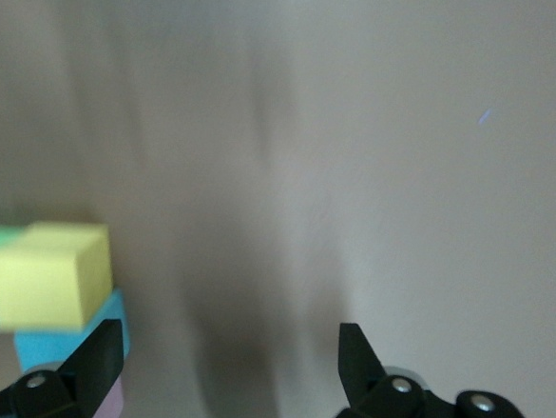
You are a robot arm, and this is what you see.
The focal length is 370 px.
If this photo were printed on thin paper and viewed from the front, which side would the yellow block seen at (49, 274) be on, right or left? Left.
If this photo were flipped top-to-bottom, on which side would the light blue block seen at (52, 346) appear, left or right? Left.
